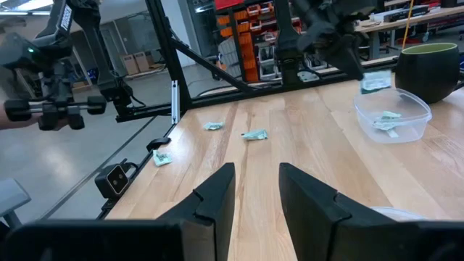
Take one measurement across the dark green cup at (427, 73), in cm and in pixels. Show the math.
Actual span ≈ 12.2 cm
Edge pixels: (425, 44), (430, 103)
Span in pixels = √((430 - 425)² + (103 - 44)²) = 59 px
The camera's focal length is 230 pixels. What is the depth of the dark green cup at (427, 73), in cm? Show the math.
Depth = focal length · actual span / span in pixels = 230 · 12.2 / 59 = 47.6 cm
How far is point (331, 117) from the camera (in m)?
0.512
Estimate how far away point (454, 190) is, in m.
0.277
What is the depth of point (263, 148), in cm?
46.4
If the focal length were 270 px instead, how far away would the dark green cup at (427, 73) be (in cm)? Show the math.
Depth = focal length · actual span / span in pixels = 270 · 12.2 / 59 = 55.8 cm
